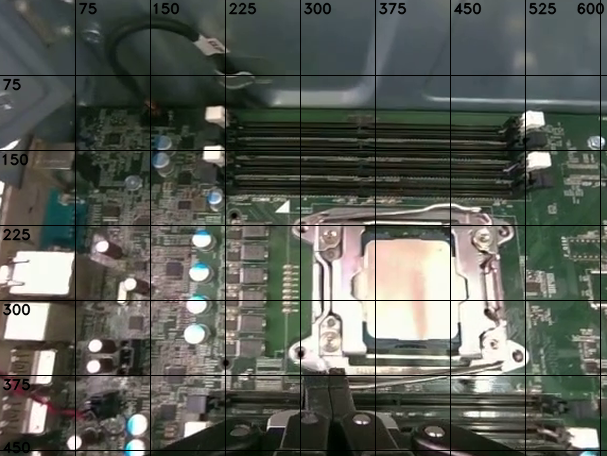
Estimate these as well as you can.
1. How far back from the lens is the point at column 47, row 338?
Approx. 15.8 cm
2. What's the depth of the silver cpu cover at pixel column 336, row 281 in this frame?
Approx. 18.5 cm
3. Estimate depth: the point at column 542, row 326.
Approx. 18.6 cm
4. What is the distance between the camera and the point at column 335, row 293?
Approx. 18.4 cm
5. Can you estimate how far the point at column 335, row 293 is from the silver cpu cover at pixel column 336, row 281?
Approx. 0.6 cm
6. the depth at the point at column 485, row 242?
Approx. 18.9 cm
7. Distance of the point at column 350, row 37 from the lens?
Approx. 17.0 cm
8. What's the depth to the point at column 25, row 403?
Approx. 16.1 cm
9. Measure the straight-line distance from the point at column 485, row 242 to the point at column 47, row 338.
Approx. 18.5 cm
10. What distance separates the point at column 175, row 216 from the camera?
Approx. 19.7 cm
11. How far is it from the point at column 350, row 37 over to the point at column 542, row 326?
Approx. 15.0 cm
